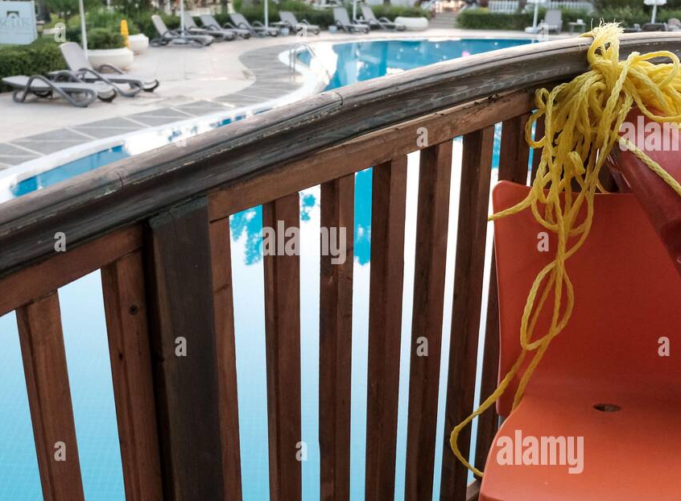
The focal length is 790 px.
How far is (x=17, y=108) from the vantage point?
12.3 meters

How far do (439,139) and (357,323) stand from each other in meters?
4.32

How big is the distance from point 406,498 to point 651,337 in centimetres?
78

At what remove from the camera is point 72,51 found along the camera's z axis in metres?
14.1

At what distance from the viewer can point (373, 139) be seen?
5.01 ft

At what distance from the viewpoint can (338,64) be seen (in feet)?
62.8

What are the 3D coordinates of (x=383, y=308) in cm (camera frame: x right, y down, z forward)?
(9, 13, 174)

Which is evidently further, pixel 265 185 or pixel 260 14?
pixel 260 14

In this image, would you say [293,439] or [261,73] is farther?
[261,73]

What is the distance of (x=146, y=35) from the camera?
75.9 feet

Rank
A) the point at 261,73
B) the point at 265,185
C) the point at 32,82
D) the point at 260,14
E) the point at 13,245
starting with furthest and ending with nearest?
the point at 260,14, the point at 261,73, the point at 32,82, the point at 265,185, the point at 13,245

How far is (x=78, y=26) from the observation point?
847 inches

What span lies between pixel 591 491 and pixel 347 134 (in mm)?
939

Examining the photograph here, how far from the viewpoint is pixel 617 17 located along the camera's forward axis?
2707 cm

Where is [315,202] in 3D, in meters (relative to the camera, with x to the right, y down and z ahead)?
(-0.28, -0.54, 9.06)

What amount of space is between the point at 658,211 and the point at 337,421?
0.80 meters

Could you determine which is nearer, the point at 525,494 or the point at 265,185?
the point at 265,185

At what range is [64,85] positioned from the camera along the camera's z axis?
1251 centimetres

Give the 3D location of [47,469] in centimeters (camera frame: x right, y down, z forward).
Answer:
(-44, 33, 115)

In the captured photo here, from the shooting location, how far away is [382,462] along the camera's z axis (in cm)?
183

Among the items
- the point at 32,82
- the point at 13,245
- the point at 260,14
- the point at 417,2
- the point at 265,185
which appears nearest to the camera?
the point at 13,245

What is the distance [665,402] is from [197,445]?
1.36m

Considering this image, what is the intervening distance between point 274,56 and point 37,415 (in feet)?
62.5
